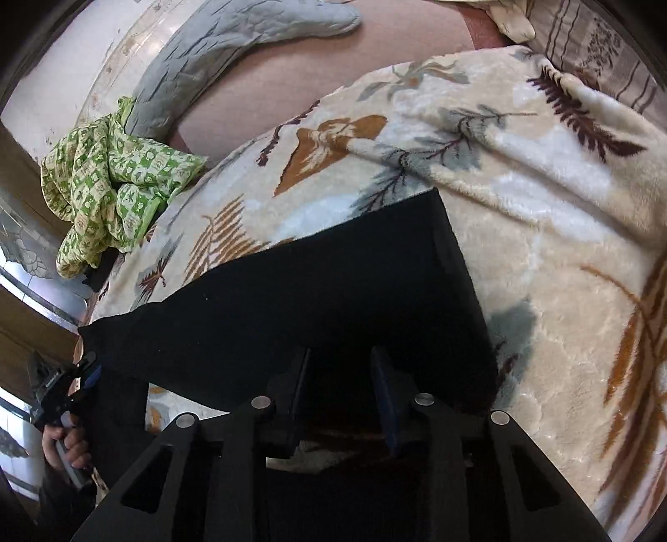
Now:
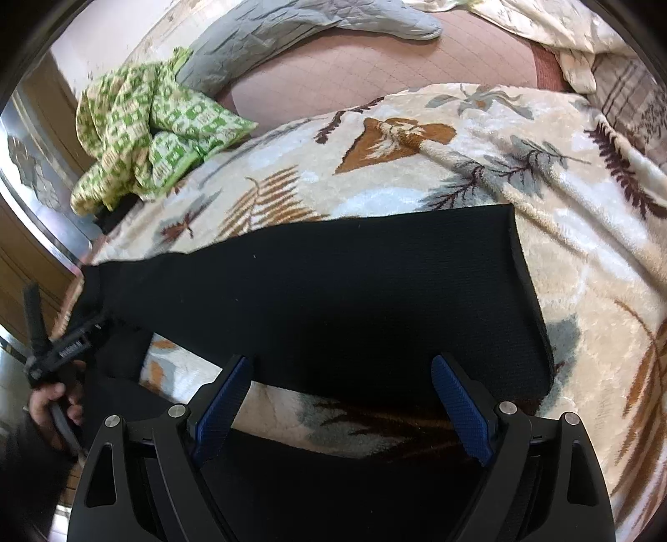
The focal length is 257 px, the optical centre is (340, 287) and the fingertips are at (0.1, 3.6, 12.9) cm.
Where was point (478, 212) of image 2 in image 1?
[399, 207]
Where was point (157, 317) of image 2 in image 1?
[147, 364]
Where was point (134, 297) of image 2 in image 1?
[125, 352]
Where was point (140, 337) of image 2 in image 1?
[140, 386]
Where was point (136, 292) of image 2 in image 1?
[127, 347]
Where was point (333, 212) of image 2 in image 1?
[273, 238]
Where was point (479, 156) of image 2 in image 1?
[409, 139]
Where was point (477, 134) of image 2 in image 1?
[407, 116]
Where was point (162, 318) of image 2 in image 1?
[151, 364]
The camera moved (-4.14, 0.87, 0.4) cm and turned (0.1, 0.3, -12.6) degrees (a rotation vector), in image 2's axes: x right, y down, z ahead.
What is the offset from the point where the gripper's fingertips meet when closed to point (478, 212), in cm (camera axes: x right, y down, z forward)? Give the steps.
Match in image 1: (399, 207)
Lens distortion: too large to triangulate
Depth ≈ 13.7 cm
Right of the camera ≈ 8.5 cm
Down from the camera ≈ -4.6 cm
Offset = (right, down, depth) − fingertips = (8.5, -4.6, 13.7) − (0.1, 3.6, 12.9) = (8.4, -8.2, 0.8) cm
Is that point where the fingertips would close? no
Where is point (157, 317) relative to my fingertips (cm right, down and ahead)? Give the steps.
Match in image 1: (147, 364)
Lens distortion: too large to triangulate
Depth ≈ 18.6 cm
Right of the camera ≈ -16.3 cm
Down from the camera ≈ 2.8 cm
Offset = (right, down, depth) − fingertips = (-16.3, 2.8, 18.6) − (0.1, 3.6, 12.9) = (-16.4, -0.8, 5.7) cm
Is that point where the fingertips would close? no
